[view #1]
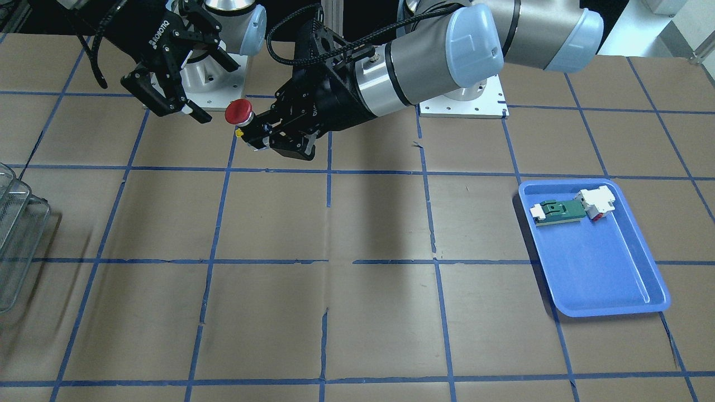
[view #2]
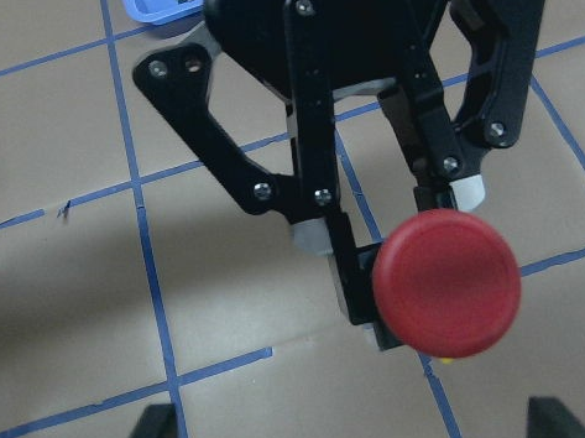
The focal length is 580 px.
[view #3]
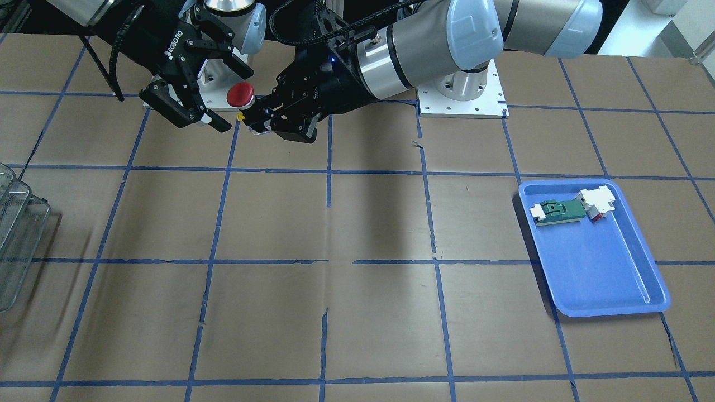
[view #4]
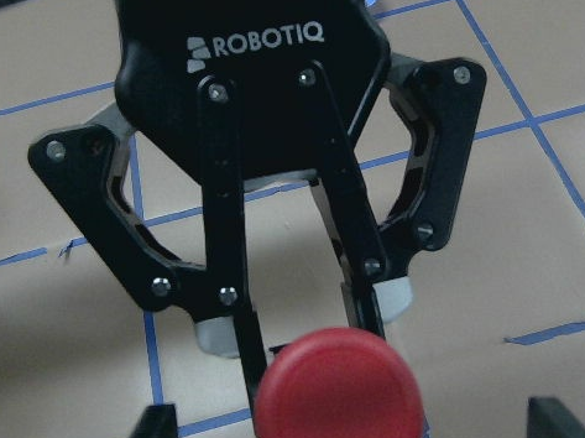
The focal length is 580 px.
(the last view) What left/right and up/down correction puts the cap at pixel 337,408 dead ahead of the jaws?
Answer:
0.5 centimetres to the left, 1.5 centimetres up
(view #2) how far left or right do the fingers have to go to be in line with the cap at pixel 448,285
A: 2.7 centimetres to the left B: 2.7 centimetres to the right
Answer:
B
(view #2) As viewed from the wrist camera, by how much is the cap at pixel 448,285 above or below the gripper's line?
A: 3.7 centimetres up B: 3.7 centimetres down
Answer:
A
